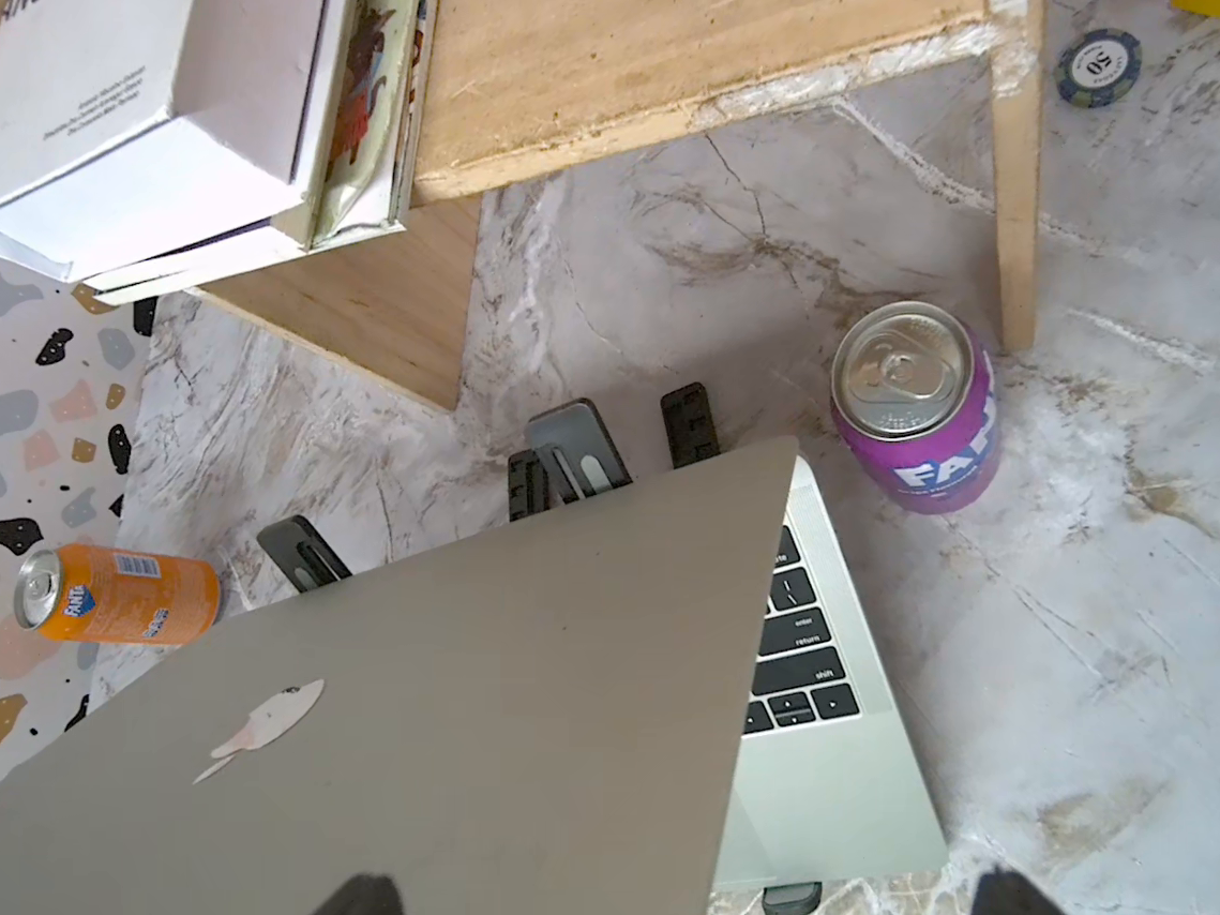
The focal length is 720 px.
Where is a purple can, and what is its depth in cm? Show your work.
Pixel: (916, 403)
Edge pixels: (834, 413), (995, 402)
Size in pixels = √((995 − 834)² + (413 − 402)²) = 161 px
Actual size ≈ 6.1 cm
Depth = focal length × actual size ÷ size in pixels = 720 × 6.1 ÷ 161 = 27.3 cm
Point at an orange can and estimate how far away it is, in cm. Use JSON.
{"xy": [88, 595], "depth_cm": 50.4}
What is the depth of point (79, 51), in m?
0.25
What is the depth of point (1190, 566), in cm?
32.8
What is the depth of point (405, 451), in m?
0.55
